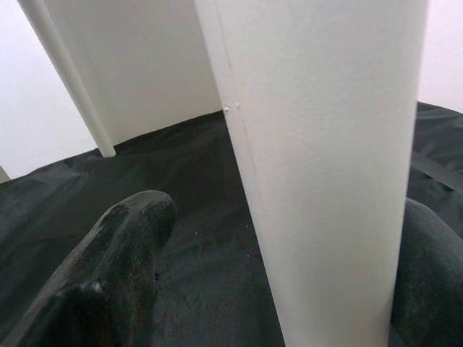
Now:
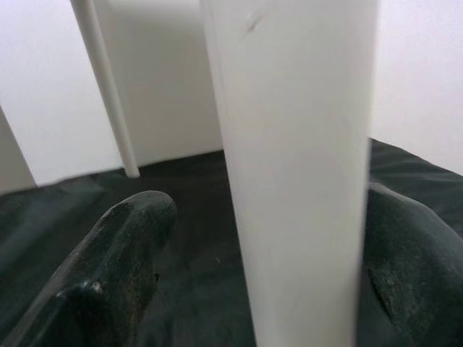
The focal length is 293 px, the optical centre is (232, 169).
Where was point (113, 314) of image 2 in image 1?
on the gripper
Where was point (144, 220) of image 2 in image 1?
on the gripper
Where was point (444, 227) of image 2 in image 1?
on the gripper
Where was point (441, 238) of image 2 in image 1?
on the gripper
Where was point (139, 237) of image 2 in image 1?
on the gripper
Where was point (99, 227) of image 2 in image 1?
on the gripper
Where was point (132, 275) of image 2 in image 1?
on the gripper
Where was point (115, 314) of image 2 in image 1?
on the gripper
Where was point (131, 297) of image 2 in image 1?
on the gripper
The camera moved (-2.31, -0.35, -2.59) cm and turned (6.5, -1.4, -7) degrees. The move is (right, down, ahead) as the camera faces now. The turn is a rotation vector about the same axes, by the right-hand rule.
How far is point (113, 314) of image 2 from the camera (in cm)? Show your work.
Match in image 1: it moves with the camera, so can't triangulate
Depth ≈ 6.0 cm
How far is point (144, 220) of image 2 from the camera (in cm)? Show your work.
Match in image 1: it moves with the camera, so can't triangulate
Depth ≈ 7.5 cm
